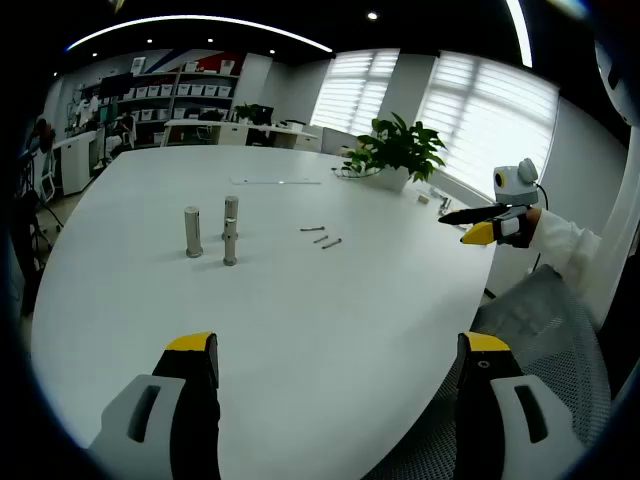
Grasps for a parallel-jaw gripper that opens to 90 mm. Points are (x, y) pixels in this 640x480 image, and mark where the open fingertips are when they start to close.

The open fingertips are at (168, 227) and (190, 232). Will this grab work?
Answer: No

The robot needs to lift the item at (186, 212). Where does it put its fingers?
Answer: [[182, 239], [200, 223]]

